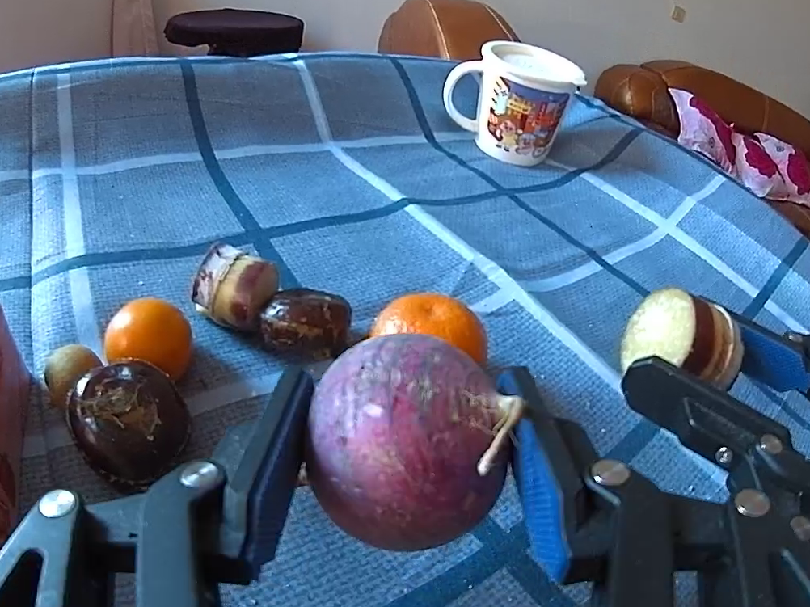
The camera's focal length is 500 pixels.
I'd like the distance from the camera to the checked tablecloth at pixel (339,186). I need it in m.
Approx. 0.346 metres.

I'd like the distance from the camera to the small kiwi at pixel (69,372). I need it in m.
Approx. 0.144 metres.

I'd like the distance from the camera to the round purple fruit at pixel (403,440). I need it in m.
Approx. 0.088 metres.

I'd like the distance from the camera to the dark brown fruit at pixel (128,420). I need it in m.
Approx. 0.134 metres.

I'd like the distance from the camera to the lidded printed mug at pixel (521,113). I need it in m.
Approx. 0.421 metres.

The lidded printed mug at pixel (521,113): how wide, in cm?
Approx. 11.2 centimetres.

